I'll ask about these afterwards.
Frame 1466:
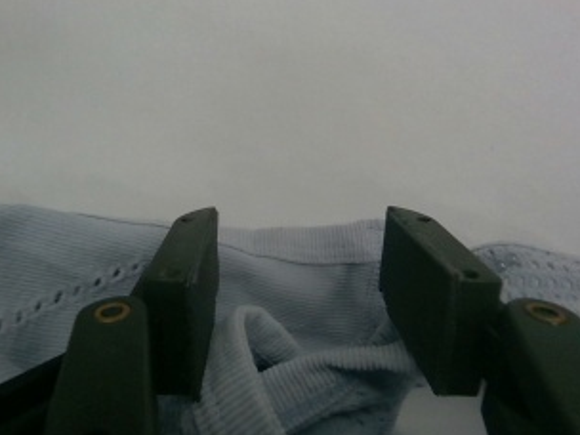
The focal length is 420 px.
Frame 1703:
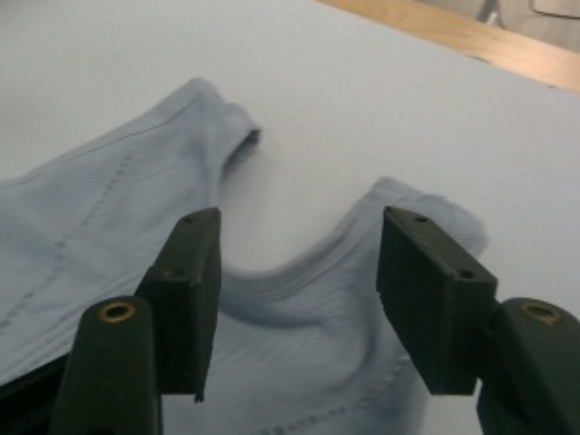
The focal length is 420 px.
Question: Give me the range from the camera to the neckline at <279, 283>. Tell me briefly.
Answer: 6.9 inches or so.

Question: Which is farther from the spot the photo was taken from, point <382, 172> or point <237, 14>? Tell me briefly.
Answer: Point <237, 14> lies farther out.

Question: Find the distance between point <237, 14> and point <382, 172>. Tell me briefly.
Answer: approx 7.3 inches

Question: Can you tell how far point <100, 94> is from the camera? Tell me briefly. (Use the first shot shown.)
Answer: Estimated at 6.2 inches.

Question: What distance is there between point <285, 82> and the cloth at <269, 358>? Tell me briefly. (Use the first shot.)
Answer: I'd say 4.3 inches.

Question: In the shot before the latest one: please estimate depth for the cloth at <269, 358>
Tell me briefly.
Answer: Depth: 3.9 inches.

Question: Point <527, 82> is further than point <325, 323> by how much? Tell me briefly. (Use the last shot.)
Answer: Point <527, 82> is farther by 4.9 inches.

